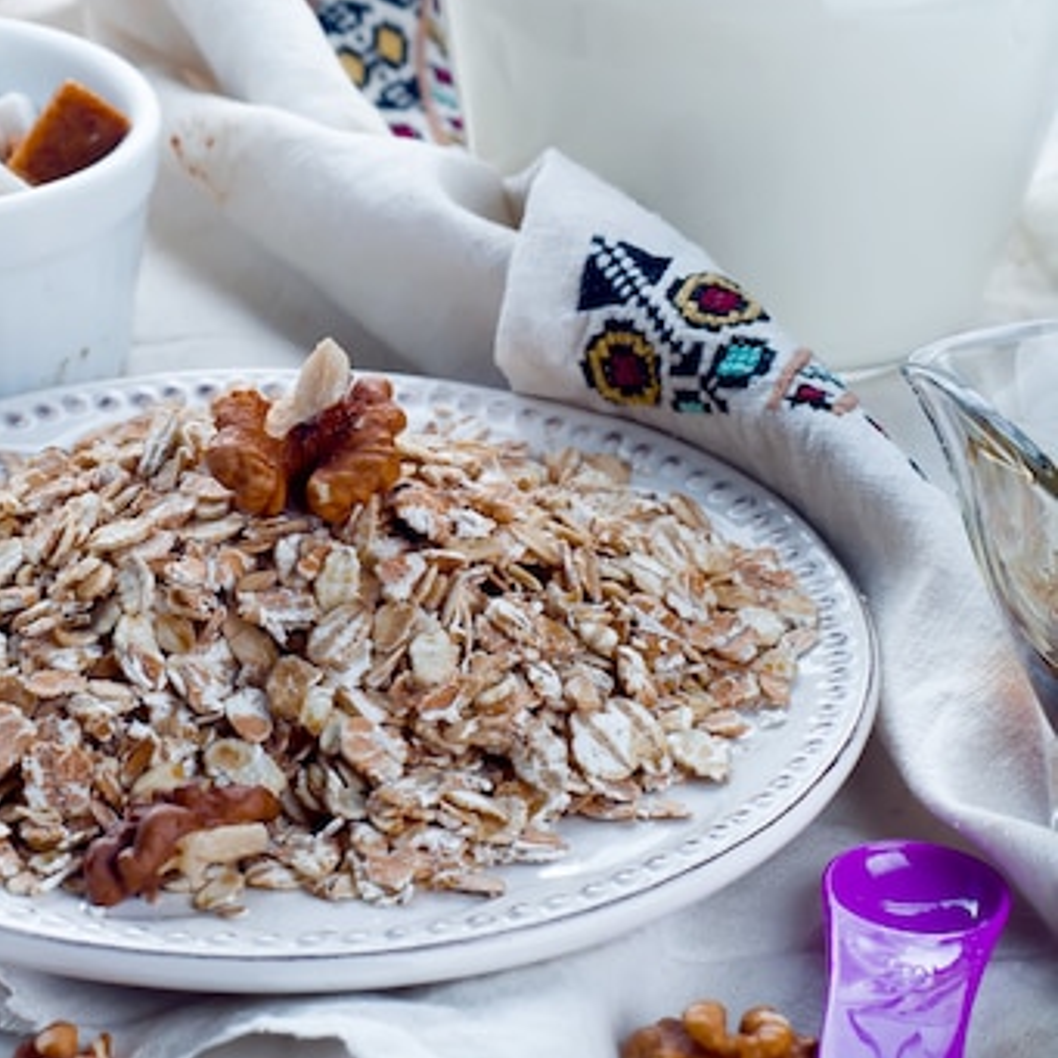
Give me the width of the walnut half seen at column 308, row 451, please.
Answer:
Around 33mm, I'd say.
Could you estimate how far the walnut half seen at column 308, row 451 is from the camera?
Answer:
The walnut half seen at column 308, row 451 sits about 740mm away.
